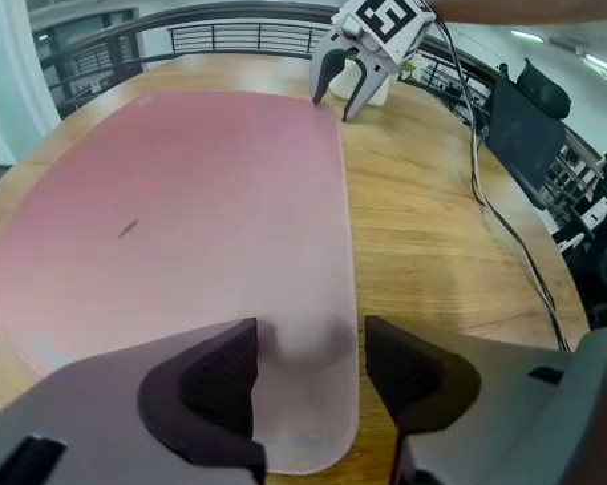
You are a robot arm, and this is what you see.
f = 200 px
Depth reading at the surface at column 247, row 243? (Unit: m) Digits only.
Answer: 0.118
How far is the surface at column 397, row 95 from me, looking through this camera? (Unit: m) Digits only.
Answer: 0.468
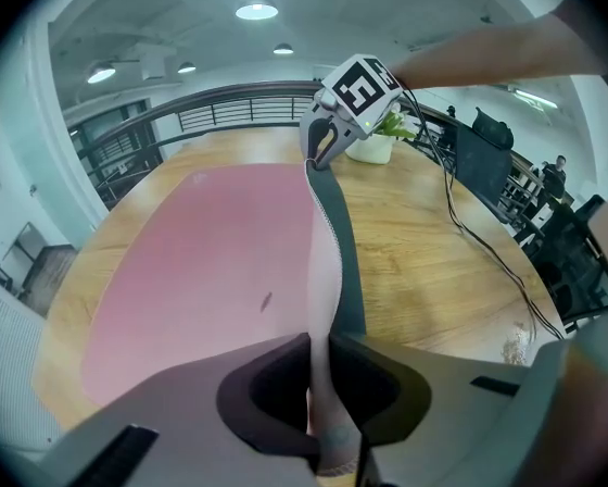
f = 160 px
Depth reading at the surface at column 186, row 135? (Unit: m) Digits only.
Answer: 0.884
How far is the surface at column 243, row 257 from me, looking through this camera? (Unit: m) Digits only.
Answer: 0.173
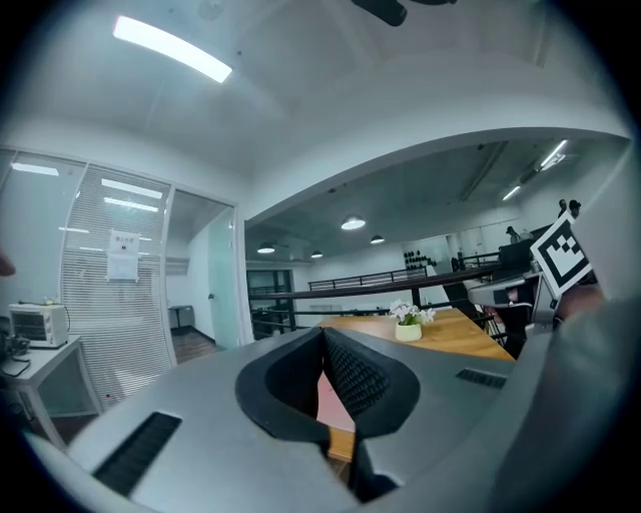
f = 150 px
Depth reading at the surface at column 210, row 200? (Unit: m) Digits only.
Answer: 1.852
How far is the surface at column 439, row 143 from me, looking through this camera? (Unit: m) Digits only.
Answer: 1.033
